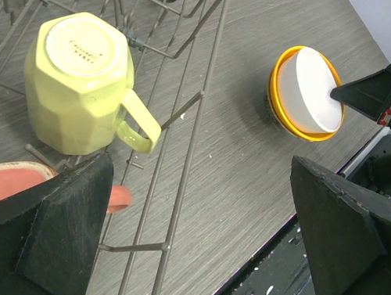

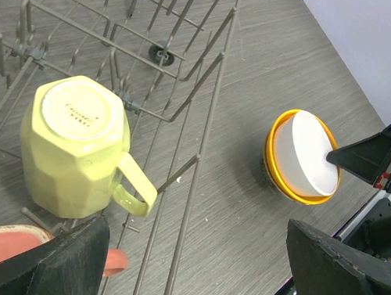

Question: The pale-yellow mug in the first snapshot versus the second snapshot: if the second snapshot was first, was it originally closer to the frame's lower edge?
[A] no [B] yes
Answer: B

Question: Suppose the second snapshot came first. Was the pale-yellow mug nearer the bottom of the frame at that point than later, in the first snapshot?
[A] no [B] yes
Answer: B

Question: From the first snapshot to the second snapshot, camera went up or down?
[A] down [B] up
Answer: B

